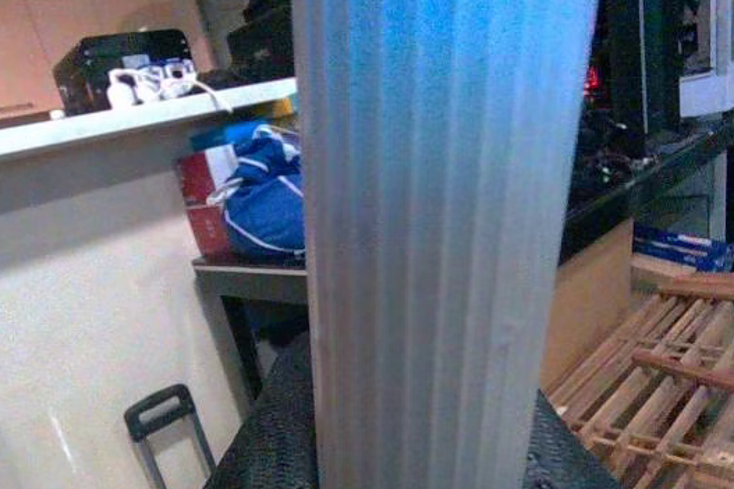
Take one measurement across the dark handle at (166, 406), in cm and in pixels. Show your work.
Real size ≈ 14.0 cm
Edges: (128, 427), (190, 394)
Apparent size = sqrt((190 - 128)^2 + (427 - 394)^2) = 70 px
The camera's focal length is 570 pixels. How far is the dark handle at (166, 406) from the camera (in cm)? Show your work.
Distance = focal length * real size / apparent size = 570 * 14.0 / 70 = 114.0 cm
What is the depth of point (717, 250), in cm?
117.1
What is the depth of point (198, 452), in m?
1.305
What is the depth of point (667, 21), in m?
1.028
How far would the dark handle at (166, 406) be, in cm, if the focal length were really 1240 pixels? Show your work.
Distance = focal length * real size / apparent size = 1240 * 14.0 / 70 = 248.0 cm
